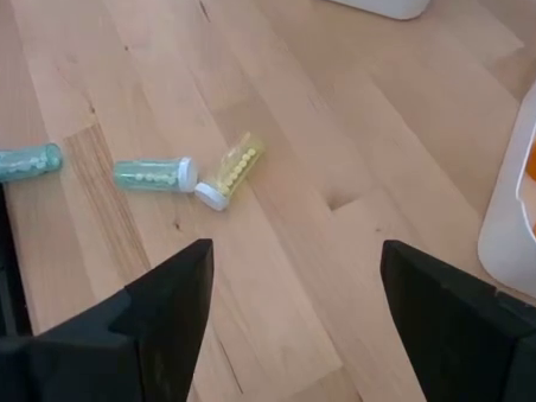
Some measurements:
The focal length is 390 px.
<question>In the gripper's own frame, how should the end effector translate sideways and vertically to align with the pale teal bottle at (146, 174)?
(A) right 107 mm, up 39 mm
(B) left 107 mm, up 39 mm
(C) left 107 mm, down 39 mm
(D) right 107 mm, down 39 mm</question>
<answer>(C)</answer>
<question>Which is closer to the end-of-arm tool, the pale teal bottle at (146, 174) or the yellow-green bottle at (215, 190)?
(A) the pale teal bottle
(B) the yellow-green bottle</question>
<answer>(B)</answer>
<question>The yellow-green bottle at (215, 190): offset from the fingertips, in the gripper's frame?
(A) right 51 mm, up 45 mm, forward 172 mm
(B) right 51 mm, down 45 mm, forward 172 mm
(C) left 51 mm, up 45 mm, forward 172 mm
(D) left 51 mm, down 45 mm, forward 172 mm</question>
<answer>(D)</answer>
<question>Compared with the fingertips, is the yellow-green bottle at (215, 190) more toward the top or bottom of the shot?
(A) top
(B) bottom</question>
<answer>(A)</answer>
